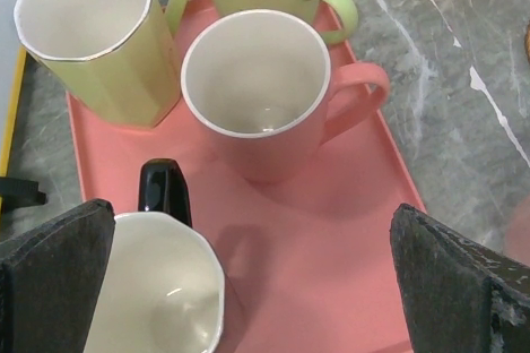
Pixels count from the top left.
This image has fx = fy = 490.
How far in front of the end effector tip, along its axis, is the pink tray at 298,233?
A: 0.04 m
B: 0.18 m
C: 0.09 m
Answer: C: 0.09 m
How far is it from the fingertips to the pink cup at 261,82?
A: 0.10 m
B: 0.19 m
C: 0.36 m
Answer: B: 0.19 m
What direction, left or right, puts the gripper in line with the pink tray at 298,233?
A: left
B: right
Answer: B: right
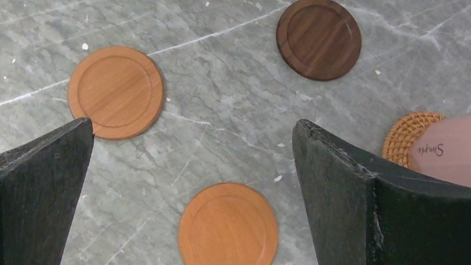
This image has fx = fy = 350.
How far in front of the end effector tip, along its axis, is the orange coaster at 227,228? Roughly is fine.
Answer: 0.02 m
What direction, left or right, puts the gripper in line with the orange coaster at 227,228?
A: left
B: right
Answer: B: right
